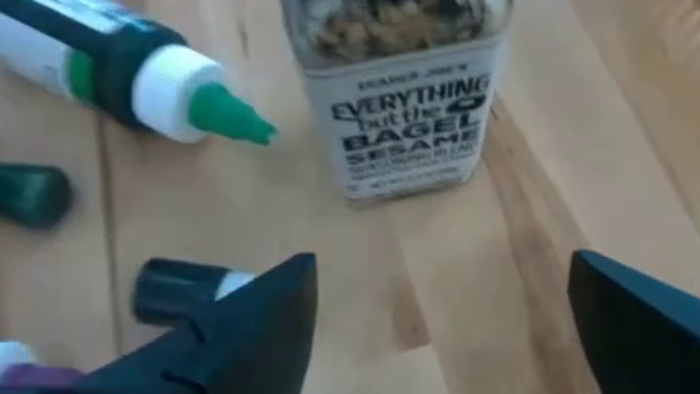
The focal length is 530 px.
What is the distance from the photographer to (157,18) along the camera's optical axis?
0.676 feet

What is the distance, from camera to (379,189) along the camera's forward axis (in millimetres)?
156

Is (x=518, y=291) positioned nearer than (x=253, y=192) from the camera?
Yes

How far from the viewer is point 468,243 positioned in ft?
0.516

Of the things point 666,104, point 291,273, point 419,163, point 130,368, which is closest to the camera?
point 130,368

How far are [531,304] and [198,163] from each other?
0.377 feet

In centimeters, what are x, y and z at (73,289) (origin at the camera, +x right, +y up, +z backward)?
(-8.3, -2.8, -16.8)

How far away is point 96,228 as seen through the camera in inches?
6.88

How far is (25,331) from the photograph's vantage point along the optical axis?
16.5cm

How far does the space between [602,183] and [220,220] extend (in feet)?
0.398

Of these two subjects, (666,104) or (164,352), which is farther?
(666,104)

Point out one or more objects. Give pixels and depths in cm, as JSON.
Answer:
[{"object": "white-capped jar", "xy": [393, 49], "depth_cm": 9.6}, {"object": "tabletop", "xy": [569, 178], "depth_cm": 16.1}]

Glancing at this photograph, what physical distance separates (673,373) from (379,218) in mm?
102

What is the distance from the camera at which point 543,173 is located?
0.533ft

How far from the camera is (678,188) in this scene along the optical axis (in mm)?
155

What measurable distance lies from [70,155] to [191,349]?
0.144 meters

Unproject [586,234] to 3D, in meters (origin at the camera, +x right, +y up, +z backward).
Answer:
(0.072, -0.012, -0.153)

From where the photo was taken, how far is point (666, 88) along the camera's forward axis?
6.62 inches
